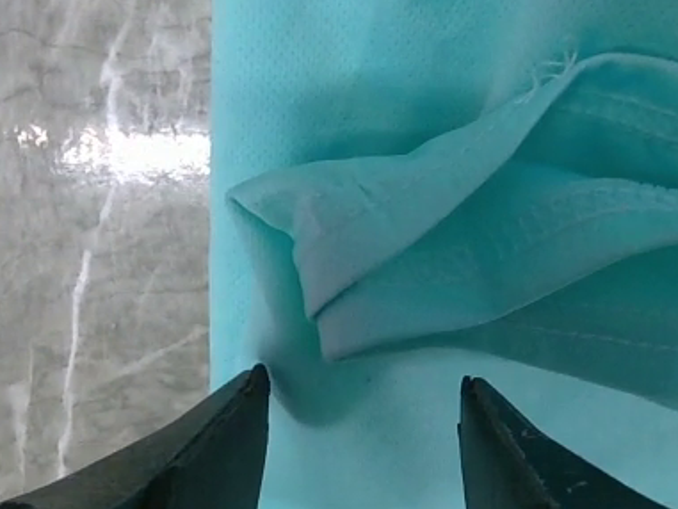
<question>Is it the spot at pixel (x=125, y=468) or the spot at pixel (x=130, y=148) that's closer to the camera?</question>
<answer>The spot at pixel (x=125, y=468) is nearer the lens.</answer>
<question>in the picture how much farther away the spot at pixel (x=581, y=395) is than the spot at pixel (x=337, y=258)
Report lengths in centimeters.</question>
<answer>Something like 4.4 centimetres.</answer>
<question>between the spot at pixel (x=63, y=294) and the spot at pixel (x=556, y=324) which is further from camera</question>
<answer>The spot at pixel (x=63, y=294) sits farther back.</answer>
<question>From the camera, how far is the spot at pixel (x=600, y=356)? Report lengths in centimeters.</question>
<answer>That's 12.8 centimetres.</answer>
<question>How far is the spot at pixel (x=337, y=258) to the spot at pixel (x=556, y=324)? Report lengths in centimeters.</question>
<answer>About 4.4 centimetres apart.</answer>
